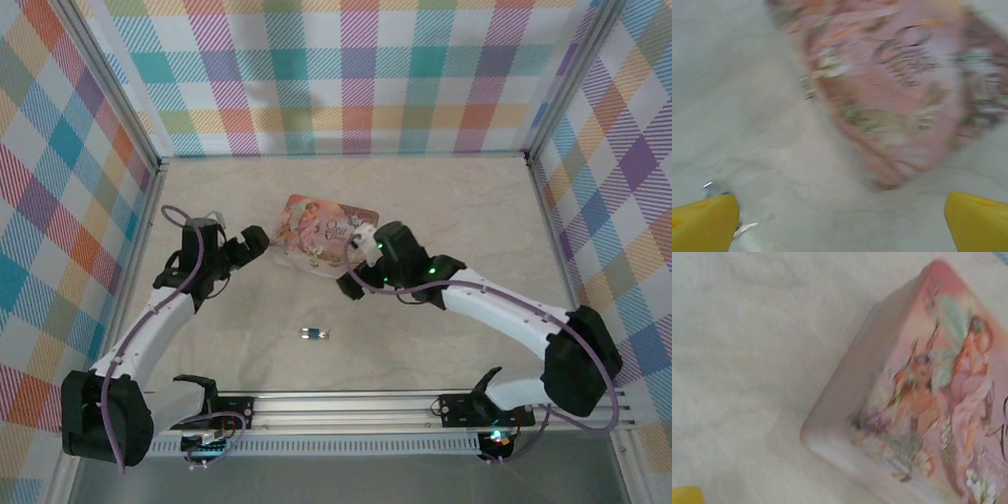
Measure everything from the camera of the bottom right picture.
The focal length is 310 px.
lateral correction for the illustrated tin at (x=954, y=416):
right
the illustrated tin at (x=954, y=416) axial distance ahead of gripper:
12.1 cm
